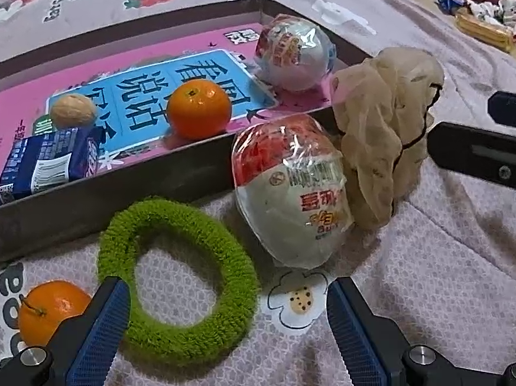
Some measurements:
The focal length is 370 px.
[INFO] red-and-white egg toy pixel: [291, 190]
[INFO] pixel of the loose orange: [52, 310]
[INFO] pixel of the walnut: [71, 109]
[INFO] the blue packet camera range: 7.3 inches.
